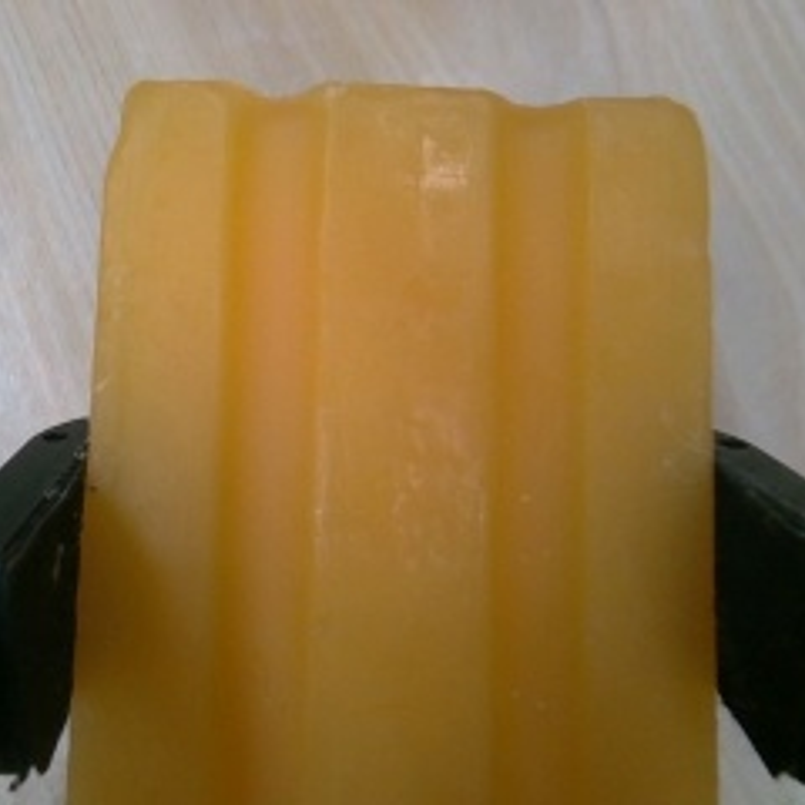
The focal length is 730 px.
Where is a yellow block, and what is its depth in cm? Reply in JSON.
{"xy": [400, 538], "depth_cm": 7.7}
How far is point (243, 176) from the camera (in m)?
0.08
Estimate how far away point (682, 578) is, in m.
0.08
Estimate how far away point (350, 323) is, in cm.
8.0
